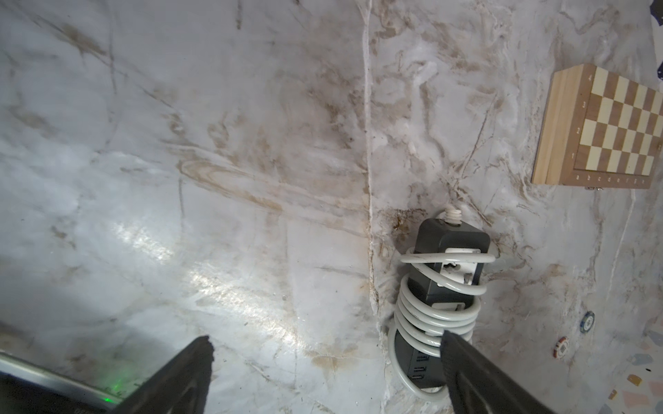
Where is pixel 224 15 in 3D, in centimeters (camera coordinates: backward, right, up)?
(-15.5, -6.8, 12.5)

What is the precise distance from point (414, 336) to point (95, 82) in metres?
0.289

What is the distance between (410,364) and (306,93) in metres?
0.242

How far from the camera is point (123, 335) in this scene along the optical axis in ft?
0.552

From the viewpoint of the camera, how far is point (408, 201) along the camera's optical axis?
236 mm

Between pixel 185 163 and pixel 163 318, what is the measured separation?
111 mm

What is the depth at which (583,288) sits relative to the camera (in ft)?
1.326

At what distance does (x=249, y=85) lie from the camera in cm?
16.7

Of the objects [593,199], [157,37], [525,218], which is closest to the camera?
[157,37]

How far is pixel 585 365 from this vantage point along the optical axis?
46.6 cm

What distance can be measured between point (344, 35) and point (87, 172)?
200 millimetres

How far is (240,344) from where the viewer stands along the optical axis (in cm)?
20.1

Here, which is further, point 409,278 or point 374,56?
point 409,278

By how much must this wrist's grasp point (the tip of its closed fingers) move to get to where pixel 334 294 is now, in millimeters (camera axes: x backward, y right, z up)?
(-130, 7, -22)

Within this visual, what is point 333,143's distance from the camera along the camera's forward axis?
7.77 inches

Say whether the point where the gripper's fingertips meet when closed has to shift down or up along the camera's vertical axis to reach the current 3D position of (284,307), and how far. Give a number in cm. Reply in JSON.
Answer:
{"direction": "down", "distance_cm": 2.8}

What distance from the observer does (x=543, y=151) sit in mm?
286

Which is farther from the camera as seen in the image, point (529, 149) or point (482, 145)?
point (529, 149)

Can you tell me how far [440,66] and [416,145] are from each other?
0.233 feet

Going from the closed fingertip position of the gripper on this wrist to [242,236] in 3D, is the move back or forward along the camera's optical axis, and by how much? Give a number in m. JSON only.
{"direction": "forward", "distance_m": 0.090}

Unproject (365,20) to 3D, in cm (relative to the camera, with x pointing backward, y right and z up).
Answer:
(-18.8, 3.1, 14.7)

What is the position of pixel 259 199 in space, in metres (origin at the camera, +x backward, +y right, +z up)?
(-0.184, -0.054, 0.012)

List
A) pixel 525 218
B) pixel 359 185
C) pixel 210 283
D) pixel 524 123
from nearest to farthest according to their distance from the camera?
pixel 210 283 → pixel 359 185 → pixel 524 123 → pixel 525 218

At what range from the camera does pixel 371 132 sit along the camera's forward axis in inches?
8.19

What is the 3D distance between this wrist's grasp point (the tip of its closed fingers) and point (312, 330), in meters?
0.140

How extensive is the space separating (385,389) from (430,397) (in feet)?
0.196
